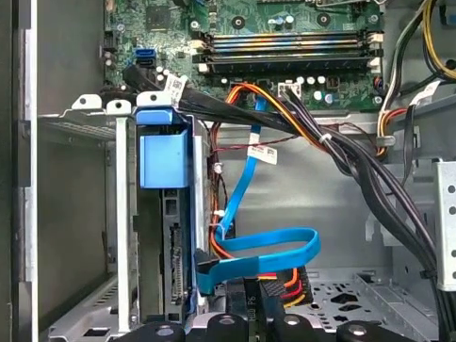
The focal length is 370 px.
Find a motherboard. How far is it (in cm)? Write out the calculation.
Pixel: (221, 4)
Edges: (104, 12), (380, 16)
Size in the image = √((380 - 104)² + (16 - 12)²) = 276 px
Real size ≈ 24.3 cm
Distance from the camera = focal length · real size / size in the image = 370 · 24.3 / 276 = 32.6 cm
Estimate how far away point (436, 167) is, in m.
0.175
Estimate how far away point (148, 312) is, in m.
0.185
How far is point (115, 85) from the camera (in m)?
0.329
